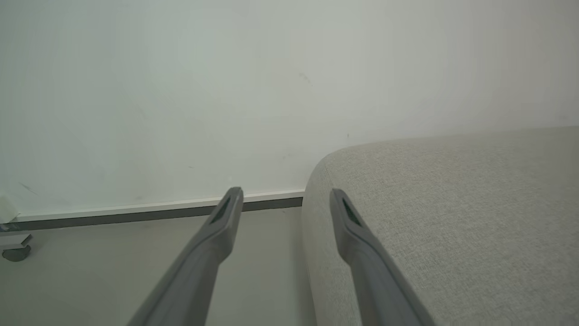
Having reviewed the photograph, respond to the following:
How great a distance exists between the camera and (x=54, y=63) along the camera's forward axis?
48.4 centimetres

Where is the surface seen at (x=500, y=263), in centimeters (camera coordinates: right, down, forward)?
(18.4, 7.1, 18.1)

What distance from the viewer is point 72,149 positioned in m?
0.60

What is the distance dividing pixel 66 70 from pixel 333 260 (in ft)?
2.36

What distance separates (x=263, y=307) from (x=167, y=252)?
0.34m

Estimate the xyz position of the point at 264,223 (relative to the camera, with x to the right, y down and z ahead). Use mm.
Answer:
(-77, 143, 730)

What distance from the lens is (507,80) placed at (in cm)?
58.7

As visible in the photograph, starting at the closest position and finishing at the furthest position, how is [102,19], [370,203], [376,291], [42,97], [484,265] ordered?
[376,291], [484,265], [370,203], [102,19], [42,97]

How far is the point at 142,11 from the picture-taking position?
451 millimetres

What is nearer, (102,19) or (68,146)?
(102,19)

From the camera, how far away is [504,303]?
158 mm

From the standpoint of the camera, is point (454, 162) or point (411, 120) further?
point (411, 120)

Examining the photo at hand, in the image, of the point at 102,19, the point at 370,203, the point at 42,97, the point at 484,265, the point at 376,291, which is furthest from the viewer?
the point at 42,97

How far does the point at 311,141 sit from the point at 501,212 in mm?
483

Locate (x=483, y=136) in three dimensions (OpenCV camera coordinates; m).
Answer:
(0.328, -0.075, 0.355)

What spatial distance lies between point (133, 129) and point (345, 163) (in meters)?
0.57

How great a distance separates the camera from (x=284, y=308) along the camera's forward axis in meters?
0.50

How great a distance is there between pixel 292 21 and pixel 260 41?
0.275 feet

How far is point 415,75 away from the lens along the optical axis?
1.867 ft

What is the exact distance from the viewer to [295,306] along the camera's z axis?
0.51 m

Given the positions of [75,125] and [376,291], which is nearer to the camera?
[376,291]

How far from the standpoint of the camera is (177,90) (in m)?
0.54

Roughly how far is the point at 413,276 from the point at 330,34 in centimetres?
52.8
